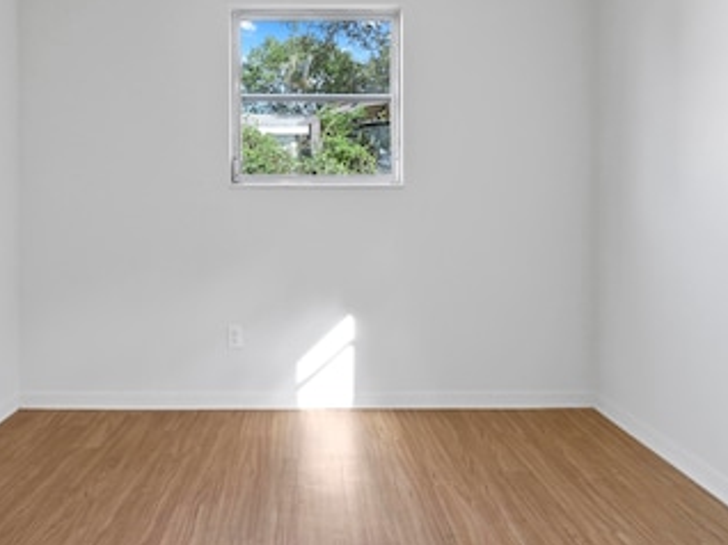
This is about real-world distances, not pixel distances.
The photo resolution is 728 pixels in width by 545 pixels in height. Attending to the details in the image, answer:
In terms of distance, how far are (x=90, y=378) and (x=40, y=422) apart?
1.18 ft

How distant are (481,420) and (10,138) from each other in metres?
2.95

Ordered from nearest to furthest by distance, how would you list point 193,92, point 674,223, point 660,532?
point 660,532 → point 674,223 → point 193,92

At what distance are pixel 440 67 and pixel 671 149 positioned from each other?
1323 mm

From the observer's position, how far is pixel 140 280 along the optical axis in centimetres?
404

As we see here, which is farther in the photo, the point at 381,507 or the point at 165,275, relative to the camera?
the point at 165,275

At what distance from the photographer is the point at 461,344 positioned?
4.22 m

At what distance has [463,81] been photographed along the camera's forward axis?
409 cm

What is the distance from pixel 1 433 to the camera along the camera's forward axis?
362 cm

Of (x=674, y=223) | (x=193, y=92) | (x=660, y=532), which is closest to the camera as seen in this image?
(x=660, y=532)

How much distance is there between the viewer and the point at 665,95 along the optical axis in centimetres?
341

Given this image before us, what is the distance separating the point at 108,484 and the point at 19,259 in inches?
63.0

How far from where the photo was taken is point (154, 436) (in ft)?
11.9

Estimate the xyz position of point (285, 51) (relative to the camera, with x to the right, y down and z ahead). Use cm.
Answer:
(-46, -128, 409)

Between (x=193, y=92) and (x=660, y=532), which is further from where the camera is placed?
(x=193, y=92)

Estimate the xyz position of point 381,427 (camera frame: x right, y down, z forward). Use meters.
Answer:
(0.07, 0.76, 3.85)

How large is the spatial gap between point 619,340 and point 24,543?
2.94m

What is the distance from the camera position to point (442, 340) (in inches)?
165

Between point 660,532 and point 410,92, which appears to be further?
point 410,92

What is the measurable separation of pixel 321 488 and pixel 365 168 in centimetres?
188

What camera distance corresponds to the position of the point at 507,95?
13.5ft

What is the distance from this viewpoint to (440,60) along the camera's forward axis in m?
4.07

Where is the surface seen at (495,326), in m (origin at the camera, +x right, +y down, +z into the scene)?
(0.72, 0.28, 4.23)
